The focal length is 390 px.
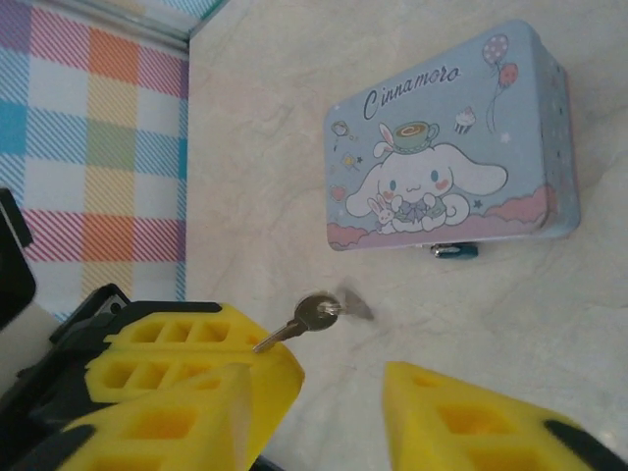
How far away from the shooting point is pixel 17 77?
637 millimetres

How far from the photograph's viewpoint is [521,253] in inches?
11.34

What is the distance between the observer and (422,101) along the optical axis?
270 mm

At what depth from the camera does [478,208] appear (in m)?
0.239

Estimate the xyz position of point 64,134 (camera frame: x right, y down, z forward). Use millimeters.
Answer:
(-435, -181, 678)

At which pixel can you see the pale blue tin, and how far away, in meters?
(442, 147), 0.258 meters

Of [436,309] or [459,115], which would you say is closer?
[459,115]

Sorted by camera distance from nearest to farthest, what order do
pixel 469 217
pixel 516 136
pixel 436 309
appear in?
pixel 516 136, pixel 469 217, pixel 436 309

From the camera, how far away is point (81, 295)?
0.681 m

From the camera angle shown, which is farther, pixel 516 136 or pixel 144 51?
pixel 144 51

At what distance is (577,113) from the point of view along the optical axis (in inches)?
10.40

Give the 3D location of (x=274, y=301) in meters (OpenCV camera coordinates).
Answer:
(-0.047, 0.087, 0.518)

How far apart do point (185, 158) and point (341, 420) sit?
2.056 feet

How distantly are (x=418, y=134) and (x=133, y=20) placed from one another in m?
0.720

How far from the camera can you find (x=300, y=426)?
470 millimetres

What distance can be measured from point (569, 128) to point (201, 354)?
279 millimetres

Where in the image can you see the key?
[314,312]

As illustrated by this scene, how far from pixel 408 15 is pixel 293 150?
0.201m

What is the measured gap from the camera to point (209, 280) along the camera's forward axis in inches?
26.01
